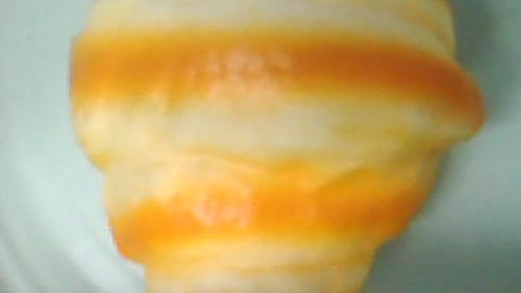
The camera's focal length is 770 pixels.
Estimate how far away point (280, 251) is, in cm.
14.4
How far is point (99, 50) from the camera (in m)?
0.151
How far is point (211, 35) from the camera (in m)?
0.139
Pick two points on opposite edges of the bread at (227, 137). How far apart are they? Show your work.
True span ≈ 7.2 cm
Edges: (105, 181), (454, 58)
Span in the image = √((454 − 105)² + (181 − 58)²) = 370 px
